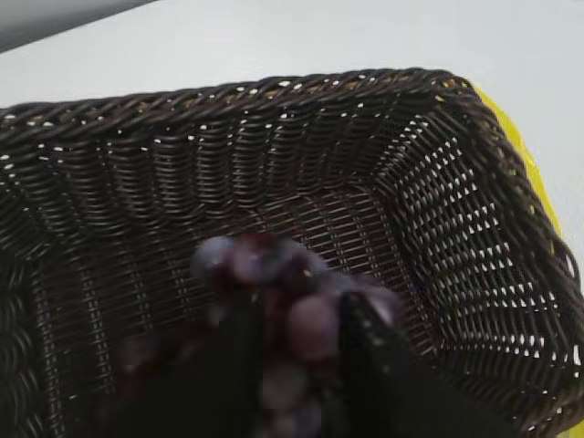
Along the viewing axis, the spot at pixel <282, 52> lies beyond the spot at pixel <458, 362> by 4.9 centimeters.
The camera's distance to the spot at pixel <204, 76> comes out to 32.6 centimeters.
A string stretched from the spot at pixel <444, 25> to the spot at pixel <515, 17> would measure 9.1 centimeters.
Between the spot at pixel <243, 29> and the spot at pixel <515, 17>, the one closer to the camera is the spot at pixel <243, 29>.
